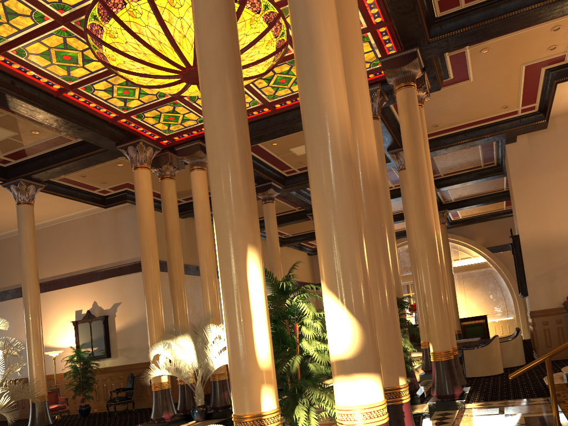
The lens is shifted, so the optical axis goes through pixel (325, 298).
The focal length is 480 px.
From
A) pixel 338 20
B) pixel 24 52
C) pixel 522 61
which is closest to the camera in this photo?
pixel 338 20

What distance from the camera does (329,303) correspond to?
3.34 metres

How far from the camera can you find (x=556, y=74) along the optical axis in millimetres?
9844

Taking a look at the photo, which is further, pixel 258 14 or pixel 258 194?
pixel 258 194

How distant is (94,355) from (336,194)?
42.8ft

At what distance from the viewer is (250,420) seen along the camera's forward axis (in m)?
3.49

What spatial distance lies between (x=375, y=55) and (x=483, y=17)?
1851 millimetres

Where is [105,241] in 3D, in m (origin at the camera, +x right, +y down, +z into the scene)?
(-6.71, -1.77, 14.87)

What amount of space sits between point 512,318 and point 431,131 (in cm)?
1372

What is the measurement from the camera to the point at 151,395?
14.1 metres

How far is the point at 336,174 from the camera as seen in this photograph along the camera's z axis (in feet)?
11.0

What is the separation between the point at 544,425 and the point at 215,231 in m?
4.56

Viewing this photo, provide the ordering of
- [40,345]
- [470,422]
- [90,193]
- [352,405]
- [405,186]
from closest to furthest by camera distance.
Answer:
[352,405] < [470,422] < [40,345] < [405,186] < [90,193]

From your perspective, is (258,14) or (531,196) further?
(531,196)

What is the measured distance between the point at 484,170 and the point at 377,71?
8.24 meters

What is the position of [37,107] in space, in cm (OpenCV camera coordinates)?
(-489, -325, 821)

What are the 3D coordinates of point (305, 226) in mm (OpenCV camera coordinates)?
(-760, -3141, 20781)

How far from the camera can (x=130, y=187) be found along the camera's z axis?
13434 mm

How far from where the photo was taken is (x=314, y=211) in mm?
3439

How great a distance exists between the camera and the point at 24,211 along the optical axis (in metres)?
11.1

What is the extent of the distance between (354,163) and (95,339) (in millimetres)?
13577

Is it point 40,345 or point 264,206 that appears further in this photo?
point 264,206

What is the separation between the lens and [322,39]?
3.42 metres
